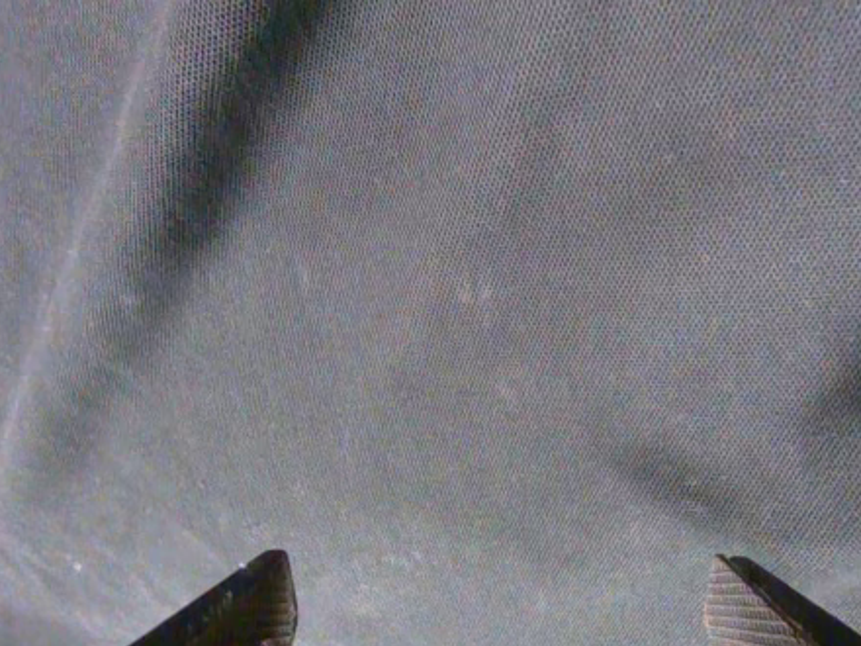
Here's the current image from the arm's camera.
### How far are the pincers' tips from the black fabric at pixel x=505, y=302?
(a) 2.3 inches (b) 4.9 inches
(a) 2.3 inches

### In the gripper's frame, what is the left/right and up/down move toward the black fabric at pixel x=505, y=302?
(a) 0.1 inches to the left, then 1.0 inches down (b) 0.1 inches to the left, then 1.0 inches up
(b) 0.1 inches to the left, then 1.0 inches up

